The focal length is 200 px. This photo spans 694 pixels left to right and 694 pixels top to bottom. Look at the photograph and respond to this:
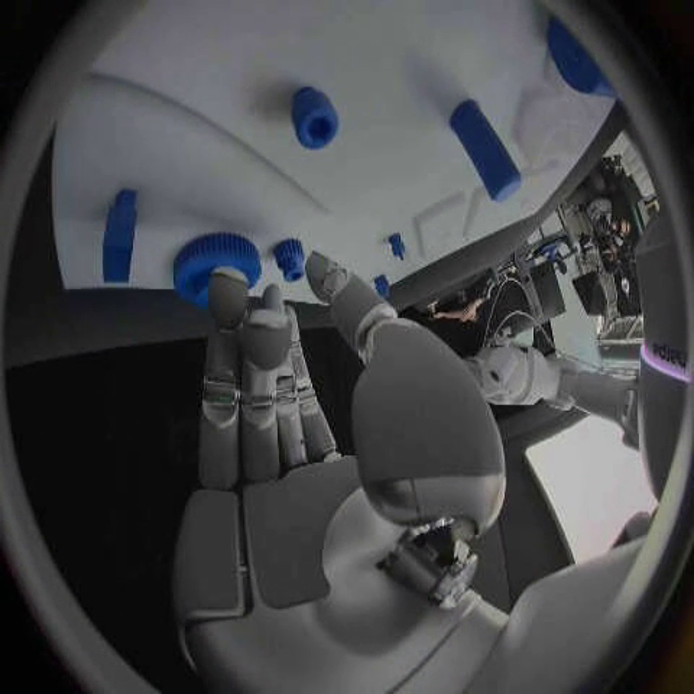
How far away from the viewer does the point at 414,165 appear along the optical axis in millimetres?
99

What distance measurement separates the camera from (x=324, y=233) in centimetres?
14.3

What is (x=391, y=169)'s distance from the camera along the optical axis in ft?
0.33

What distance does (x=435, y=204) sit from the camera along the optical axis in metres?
0.15

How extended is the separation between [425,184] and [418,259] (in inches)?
6.30

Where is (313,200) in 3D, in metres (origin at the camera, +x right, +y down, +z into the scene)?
(-0.017, -0.072, 0.107)

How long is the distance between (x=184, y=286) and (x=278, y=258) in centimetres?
6.8

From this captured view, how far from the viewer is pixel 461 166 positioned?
10.5 centimetres

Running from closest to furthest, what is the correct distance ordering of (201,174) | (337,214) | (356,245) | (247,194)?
(201,174)
(247,194)
(337,214)
(356,245)

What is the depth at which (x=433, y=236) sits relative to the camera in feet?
0.64

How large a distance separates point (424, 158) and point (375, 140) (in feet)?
0.13

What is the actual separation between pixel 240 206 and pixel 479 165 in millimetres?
131

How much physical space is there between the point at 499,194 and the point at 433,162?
5.1 centimetres

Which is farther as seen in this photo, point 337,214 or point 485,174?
point 337,214

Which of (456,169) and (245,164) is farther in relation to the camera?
(456,169)

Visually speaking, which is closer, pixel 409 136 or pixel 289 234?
pixel 409 136

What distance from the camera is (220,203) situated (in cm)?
8.0

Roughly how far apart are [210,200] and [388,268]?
0.23 m

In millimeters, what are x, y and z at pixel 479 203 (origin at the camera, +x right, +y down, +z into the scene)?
(137, -113, 144)

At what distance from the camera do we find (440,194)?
134 mm

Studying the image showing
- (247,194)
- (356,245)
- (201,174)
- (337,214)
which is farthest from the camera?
(356,245)

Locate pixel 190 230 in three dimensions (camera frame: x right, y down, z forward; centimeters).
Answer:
(-8.4, -5.2, 8.3)

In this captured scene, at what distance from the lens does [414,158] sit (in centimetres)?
9.3
